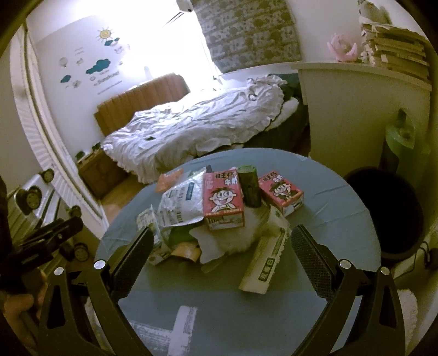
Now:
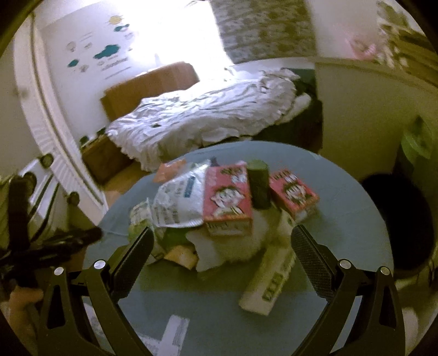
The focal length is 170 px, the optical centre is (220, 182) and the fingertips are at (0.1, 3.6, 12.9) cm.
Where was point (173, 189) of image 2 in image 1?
[175, 194]
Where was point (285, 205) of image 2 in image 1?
[273, 201]
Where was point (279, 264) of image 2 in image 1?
[270, 251]
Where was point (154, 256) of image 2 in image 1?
[161, 255]
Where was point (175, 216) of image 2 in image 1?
[178, 216]
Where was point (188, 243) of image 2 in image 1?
[191, 239]
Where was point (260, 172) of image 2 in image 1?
[250, 175]
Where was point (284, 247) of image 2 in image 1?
[274, 236]
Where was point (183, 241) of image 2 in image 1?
[187, 238]
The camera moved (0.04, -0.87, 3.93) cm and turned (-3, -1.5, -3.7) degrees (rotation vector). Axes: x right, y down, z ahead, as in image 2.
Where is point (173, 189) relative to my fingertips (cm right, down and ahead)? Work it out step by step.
Same point in image 1: (175, 194)
Lens distortion: small
With the camera's turn undone = (175, 194) rotated by (3, 1.5, 3.7) degrees = (179, 182)
Shift in y = 182 - 189 = -7 px, too small to triangulate
Depth by eye ≈ 23.0 cm
Right of the camera = (x - centre x) * depth / focal length = (173 - 220) * 23.0 / 170 = -6.4 cm
Down from the camera = (y - centre y) * depth / focal length = (189 - 182) * 23.0 / 170 = 0.9 cm
Offset = (right, down, depth) - fingertips = (-6.4, 0.9, 23.0) - (0.1, 3.6, 12.9) = (-6.5, -2.7, 10.1) cm
Is that point where the fingertips would close? no
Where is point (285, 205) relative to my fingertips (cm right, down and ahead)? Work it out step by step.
Same point in image 1: (273, 201)
Lens distortion: small
With the camera's turn undone = (273, 201) rotated by (3, 1.5, 3.7) degrees = (277, 196)
Shift in y = 196 - 205 = -9 px, too small to triangulate
Depth by eye ≈ 22.3 cm
Right of the camera ≈ 9.1 cm
Down from the camera ≈ 3.1 cm
Offset = (right, down, depth) - fingertips = (9.1, 3.1, 22.3) - (0.1, 3.6, 12.9) = (9.0, -0.5, 9.4) cm
Is that point where the fingertips would close? no
